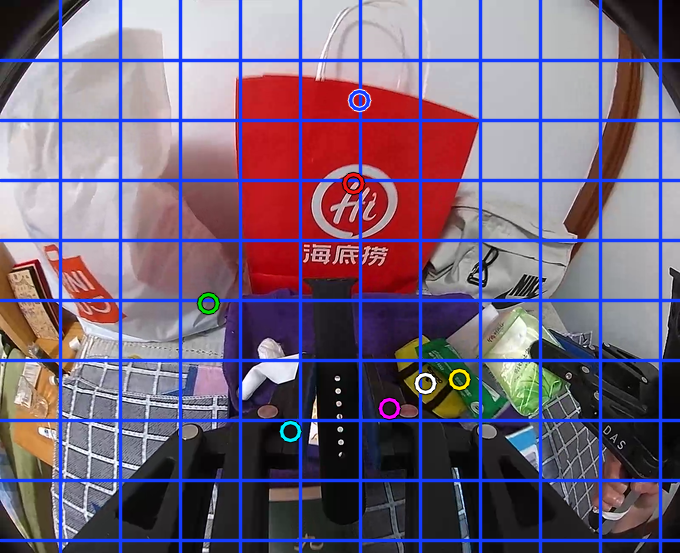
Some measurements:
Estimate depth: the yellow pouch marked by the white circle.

10.8 inches or so.

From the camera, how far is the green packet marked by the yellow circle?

The green packet marked by the yellow circle sits about 10.4 inches away.

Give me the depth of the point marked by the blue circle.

Its depth is about 6.7 inches.

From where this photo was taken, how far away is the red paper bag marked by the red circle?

I'd say 9.0 inches.

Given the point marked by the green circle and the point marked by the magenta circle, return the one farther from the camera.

The point marked by the green circle, by depth.

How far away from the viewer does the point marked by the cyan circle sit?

About 2.9 inches from the camera.

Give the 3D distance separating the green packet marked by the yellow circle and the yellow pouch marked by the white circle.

Roughly 1.6 inches.

